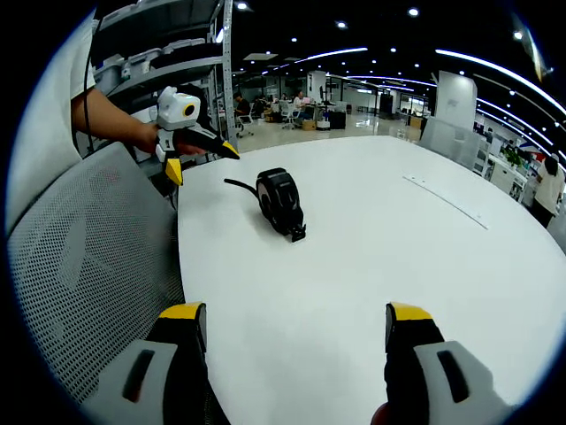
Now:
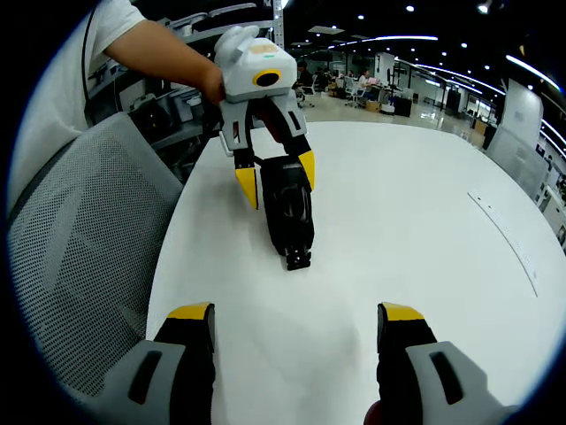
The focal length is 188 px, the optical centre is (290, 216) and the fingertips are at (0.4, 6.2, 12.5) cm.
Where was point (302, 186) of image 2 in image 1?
[292, 183]
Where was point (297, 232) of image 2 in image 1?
[292, 217]
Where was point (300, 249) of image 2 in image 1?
[296, 226]
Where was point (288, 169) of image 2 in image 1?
[272, 177]
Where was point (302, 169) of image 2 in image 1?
[288, 174]
